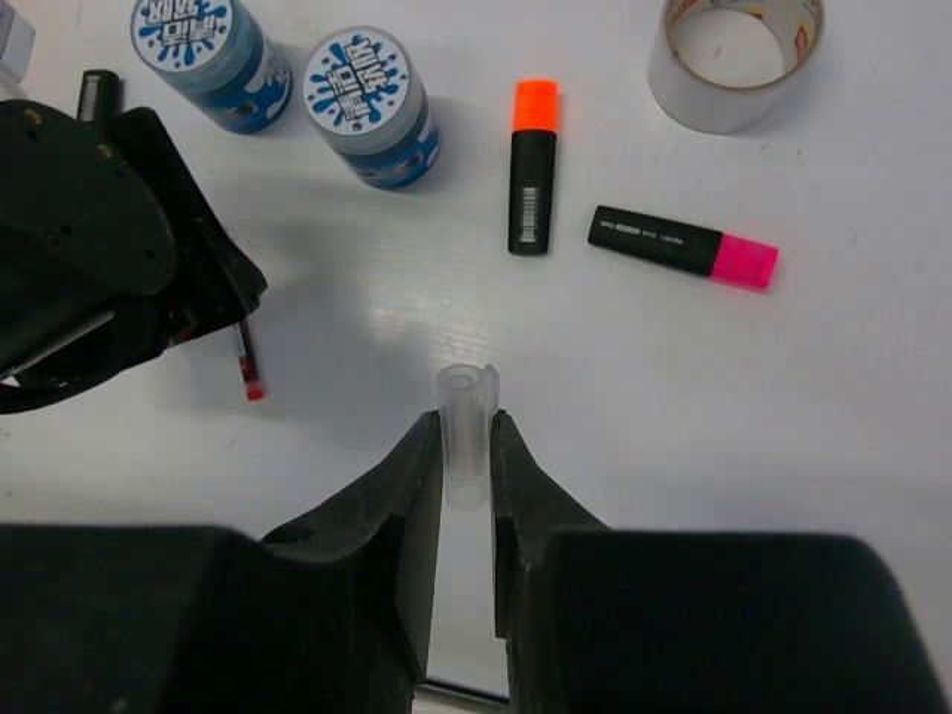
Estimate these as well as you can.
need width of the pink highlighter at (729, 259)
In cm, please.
Approx. 2.5 cm.
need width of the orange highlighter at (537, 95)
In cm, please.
Approx. 2.6 cm.
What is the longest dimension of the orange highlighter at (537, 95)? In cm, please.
Approx. 10.8 cm.
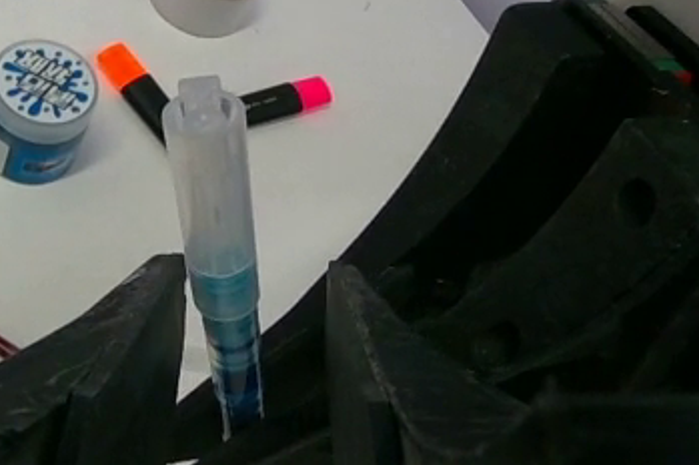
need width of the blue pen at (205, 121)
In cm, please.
Approx. 1.1 cm.
